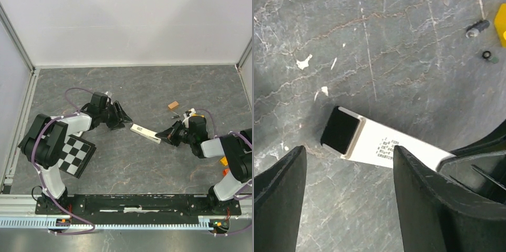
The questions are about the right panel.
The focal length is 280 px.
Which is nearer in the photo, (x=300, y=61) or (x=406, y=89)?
(x=300, y=61)

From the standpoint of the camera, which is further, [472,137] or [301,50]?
[472,137]

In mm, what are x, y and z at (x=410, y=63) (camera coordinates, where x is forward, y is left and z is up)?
(233, -25, 53)

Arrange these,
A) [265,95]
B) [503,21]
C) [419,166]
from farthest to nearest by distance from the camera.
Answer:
1. [503,21]
2. [265,95]
3. [419,166]

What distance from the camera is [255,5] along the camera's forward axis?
0.382 feet

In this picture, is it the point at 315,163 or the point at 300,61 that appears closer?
the point at 300,61

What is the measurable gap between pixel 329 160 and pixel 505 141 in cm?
18.3

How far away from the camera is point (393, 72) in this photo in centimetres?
22.0

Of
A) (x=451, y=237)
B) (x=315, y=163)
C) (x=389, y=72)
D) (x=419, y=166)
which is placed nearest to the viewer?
(x=451, y=237)

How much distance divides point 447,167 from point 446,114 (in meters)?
0.093

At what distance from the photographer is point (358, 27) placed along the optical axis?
0.171 meters

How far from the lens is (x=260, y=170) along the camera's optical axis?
152 millimetres

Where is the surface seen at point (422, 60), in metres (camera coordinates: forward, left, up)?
(0.248, -0.037, 0.059)

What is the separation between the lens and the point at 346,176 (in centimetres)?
22.0

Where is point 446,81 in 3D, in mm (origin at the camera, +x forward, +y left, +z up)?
(302, -70, 48)

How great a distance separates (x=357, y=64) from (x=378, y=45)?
0.92 inches

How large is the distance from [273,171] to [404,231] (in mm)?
61

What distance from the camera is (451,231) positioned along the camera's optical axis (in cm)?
6.5

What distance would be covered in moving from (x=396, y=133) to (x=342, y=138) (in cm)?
3.8

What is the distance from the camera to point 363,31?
0.580 feet

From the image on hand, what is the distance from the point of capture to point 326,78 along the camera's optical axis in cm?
16.6

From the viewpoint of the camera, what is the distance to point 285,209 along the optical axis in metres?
0.097

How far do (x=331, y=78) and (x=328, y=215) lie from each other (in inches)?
4.53
